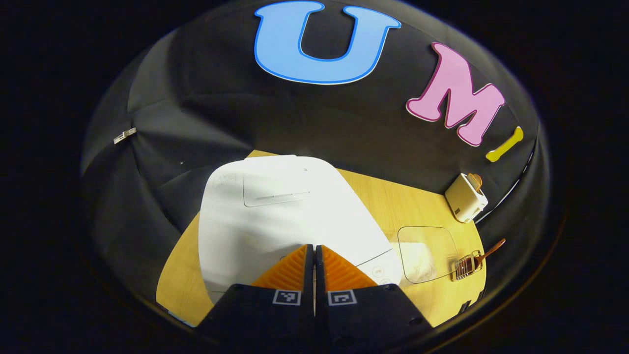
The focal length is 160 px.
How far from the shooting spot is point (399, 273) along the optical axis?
140mm

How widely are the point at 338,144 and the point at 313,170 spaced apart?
0.24 metres

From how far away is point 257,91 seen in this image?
337 millimetres

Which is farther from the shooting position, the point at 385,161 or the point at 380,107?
the point at 385,161

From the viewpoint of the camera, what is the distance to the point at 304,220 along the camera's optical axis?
0.20m

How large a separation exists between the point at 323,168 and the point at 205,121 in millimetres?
472

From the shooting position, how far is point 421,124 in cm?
34.4

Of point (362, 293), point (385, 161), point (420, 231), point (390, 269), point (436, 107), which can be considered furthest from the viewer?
point (385, 161)

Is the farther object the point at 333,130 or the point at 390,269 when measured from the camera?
the point at 333,130

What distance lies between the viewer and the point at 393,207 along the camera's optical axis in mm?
511

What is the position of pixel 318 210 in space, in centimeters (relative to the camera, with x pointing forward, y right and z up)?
(21.5, 0.7, -4.5)

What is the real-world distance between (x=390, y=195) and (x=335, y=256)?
523 mm

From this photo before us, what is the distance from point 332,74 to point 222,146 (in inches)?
19.19

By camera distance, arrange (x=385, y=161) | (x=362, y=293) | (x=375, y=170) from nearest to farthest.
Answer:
(x=362, y=293) < (x=385, y=161) < (x=375, y=170)

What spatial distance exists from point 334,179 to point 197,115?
52.2 cm

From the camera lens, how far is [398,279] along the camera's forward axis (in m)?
0.13

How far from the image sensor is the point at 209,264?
12.4 centimetres

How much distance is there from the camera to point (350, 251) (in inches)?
6.58

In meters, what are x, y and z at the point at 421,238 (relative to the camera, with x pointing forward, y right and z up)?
(0.373, 0.331, -0.197)

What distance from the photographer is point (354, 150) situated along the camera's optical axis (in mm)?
492

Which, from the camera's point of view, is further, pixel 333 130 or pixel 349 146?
pixel 349 146

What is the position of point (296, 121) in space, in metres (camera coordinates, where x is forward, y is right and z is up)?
(0.424, -0.050, 0.198)

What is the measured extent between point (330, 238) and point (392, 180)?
1.742 ft
